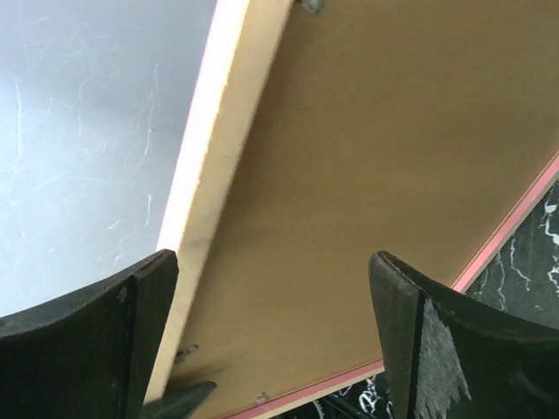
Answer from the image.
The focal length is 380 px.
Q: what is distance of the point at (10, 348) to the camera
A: The point at (10, 348) lies at roughly 6.1 cm from the camera.
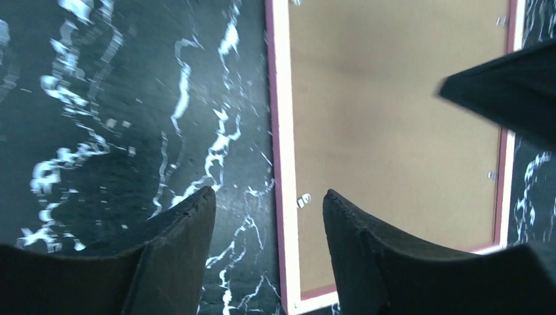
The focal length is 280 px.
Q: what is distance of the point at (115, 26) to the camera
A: The point at (115, 26) lies at roughly 23.0 cm from the camera.
